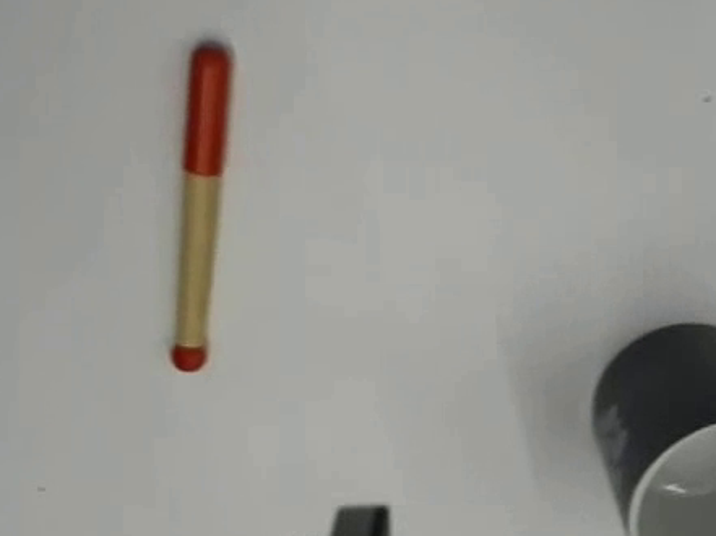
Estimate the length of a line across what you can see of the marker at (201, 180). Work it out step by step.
Physical span ≈ 13.5 cm
Opposite edges: (186, 371), (213, 42)
Span in the image = √((213 − 186)² + (371 − 42)²) = 330 px
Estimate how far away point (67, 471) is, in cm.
53.4
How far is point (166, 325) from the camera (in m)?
0.504
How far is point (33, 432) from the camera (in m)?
0.525
